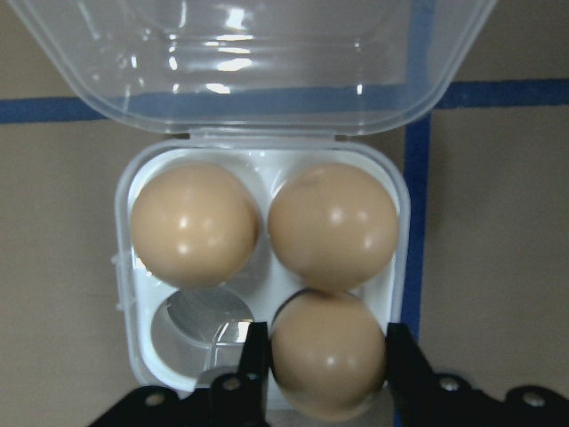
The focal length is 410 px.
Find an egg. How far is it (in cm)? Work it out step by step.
Pixel: (194, 217)
Opposite edges: (130, 225), (258, 225)
Size in the image = 258 − 130 = 128 px
Real size ≈ 4.0 cm
Depth = focal length × real size / size in the image = 410 × 4.0 / 128 = 12.8 cm
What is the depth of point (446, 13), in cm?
15.7
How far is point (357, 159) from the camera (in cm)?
14.4
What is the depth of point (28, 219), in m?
0.185
